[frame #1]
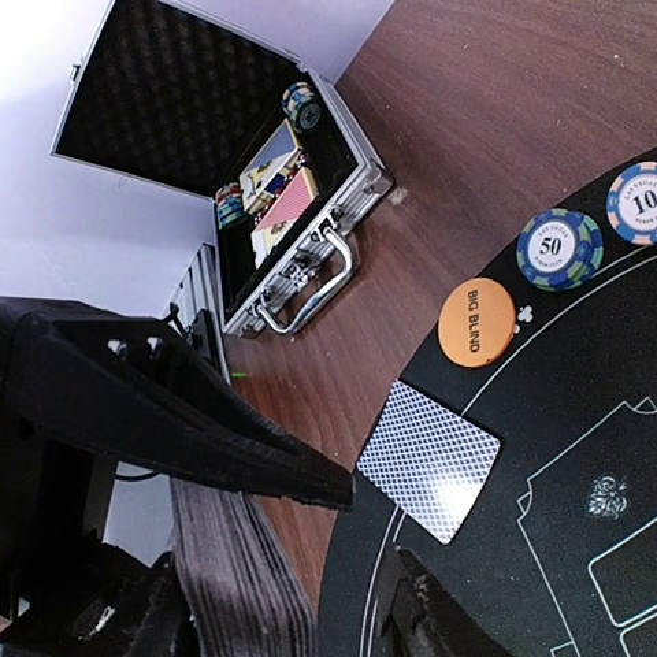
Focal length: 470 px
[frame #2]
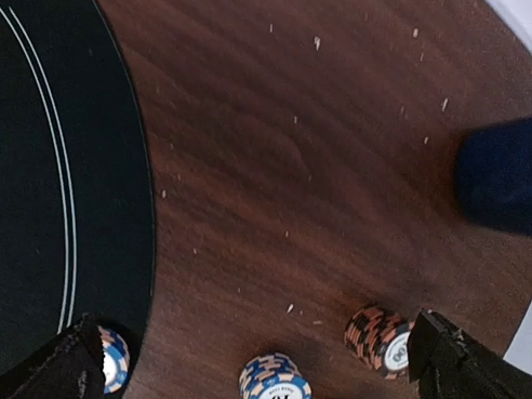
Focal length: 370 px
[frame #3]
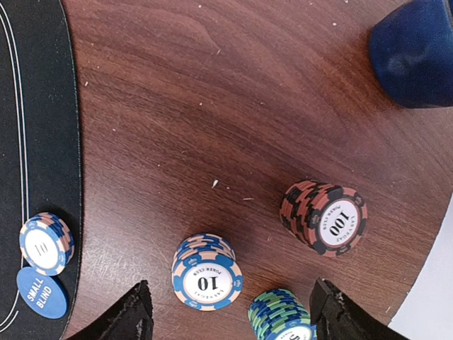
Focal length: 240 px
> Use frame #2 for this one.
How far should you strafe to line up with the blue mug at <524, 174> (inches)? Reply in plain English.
Maybe 6 in right.
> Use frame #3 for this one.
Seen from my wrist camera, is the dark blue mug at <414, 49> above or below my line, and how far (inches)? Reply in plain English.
Move 4 in up.
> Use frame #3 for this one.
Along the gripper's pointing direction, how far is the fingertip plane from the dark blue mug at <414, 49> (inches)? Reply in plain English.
3 in from the fingertips.
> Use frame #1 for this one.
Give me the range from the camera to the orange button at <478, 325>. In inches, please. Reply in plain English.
Around 9 in.
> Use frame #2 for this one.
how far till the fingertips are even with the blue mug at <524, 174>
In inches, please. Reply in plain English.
4 in.
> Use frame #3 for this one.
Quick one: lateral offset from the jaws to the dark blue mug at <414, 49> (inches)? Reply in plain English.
5 in right, roughly.
